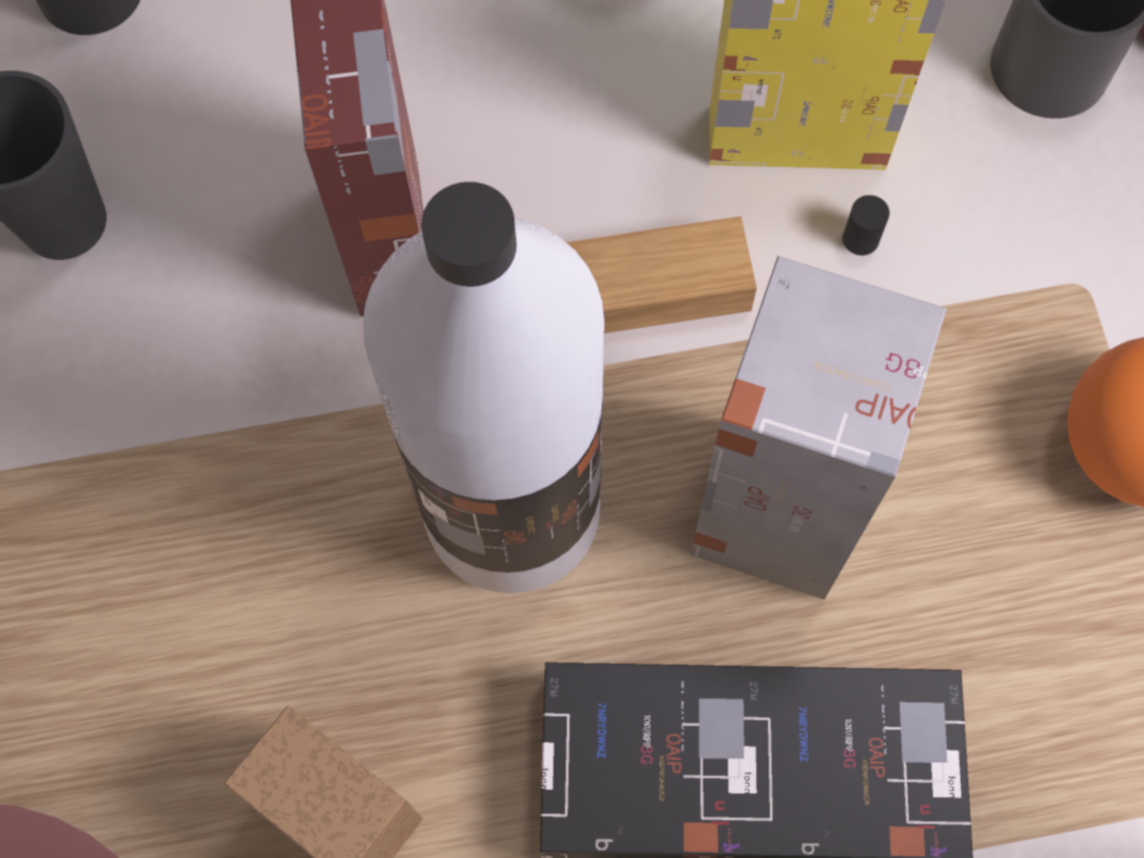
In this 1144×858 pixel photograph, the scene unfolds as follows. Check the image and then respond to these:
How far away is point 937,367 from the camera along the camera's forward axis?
2.718ft

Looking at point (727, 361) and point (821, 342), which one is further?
point (727, 361)

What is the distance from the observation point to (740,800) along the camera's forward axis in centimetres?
71.9

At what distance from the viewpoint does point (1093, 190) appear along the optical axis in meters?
0.862

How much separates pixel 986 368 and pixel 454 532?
30.1 centimetres

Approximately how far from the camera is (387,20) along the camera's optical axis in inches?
28.82

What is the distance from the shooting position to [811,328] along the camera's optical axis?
0.624 metres

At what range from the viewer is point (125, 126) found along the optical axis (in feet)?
2.893

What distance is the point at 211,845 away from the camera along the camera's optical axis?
0.751m

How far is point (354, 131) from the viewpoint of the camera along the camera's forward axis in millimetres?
678

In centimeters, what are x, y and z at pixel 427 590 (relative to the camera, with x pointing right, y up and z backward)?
(-7.1, -8.0, -79.1)

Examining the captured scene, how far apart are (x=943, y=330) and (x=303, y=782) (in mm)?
397

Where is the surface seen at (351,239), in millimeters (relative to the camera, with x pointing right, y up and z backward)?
(-104, 89, -758)

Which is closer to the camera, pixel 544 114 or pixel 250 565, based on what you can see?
pixel 250 565

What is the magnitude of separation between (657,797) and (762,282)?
0.280m

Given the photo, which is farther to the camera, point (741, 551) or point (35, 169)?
point (35, 169)

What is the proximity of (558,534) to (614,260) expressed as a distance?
16.9cm
